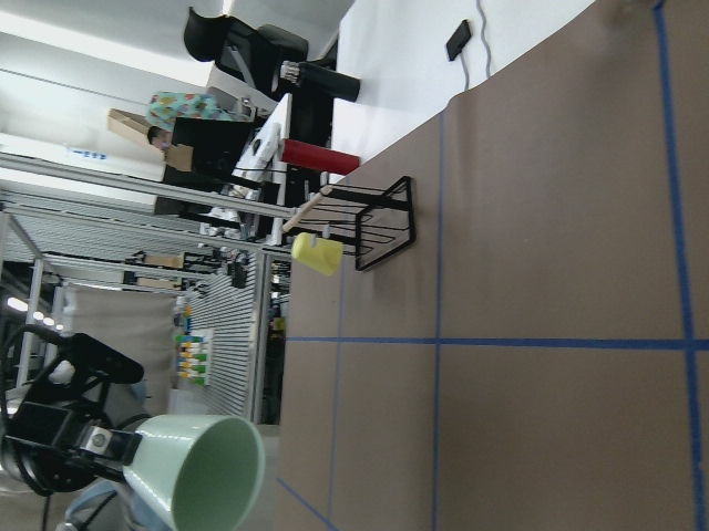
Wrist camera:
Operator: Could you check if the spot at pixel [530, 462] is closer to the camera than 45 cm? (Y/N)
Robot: N
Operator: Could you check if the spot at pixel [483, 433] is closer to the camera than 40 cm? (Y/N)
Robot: N
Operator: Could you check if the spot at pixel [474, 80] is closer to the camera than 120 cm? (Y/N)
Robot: Y
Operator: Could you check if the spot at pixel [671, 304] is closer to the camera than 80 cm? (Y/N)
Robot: Y
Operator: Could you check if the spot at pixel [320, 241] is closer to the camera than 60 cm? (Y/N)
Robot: N
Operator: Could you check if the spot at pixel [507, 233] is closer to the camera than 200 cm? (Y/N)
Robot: Y
